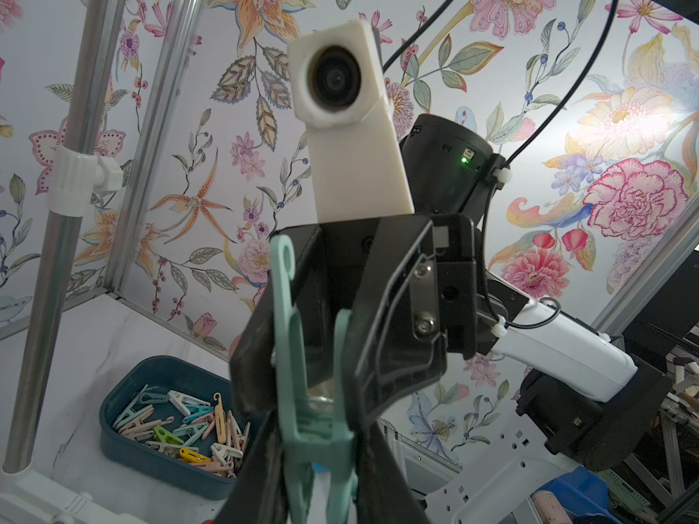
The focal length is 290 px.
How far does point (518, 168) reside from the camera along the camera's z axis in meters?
0.603

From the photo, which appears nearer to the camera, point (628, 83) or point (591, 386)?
point (591, 386)

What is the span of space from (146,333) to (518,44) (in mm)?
913

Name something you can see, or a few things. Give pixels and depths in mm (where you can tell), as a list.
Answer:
- mint clothespin (316, 431)
- dark blue tray (135, 449): 377 mm

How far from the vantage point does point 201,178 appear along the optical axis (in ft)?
2.108

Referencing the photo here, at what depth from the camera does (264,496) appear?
61 millimetres

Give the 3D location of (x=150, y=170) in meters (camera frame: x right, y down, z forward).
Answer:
(-0.458, -0.196, 0.631)

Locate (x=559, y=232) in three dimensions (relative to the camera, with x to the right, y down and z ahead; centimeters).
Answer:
(41.7, -5.6, 63.1)

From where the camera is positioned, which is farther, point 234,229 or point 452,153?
point 234,229

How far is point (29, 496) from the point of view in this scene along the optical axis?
0.981 feet

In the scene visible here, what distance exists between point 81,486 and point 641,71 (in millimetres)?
1054

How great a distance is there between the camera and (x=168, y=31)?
543 millimetres

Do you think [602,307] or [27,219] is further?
[602,307]

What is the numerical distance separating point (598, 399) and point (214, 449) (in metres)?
0.518

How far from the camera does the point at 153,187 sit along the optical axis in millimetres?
654

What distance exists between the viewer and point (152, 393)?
0.492 m

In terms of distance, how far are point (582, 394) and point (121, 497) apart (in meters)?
0.578

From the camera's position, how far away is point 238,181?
640 mm
